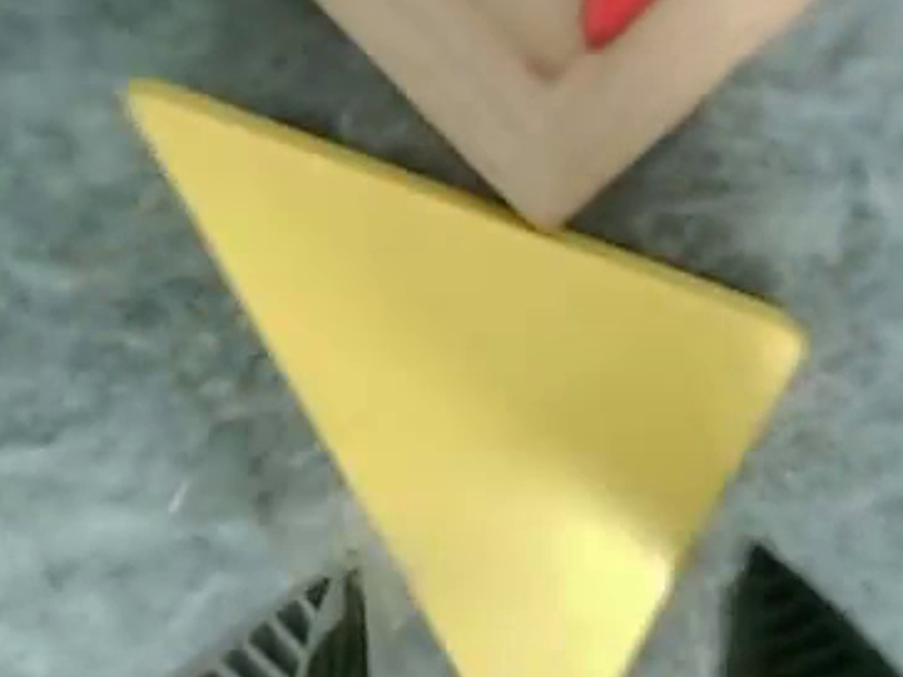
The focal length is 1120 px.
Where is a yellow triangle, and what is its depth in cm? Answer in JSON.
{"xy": [539, 402], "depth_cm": 11.5}
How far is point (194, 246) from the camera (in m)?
0.117
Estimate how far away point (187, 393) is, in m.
0.124
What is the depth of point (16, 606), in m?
0.136
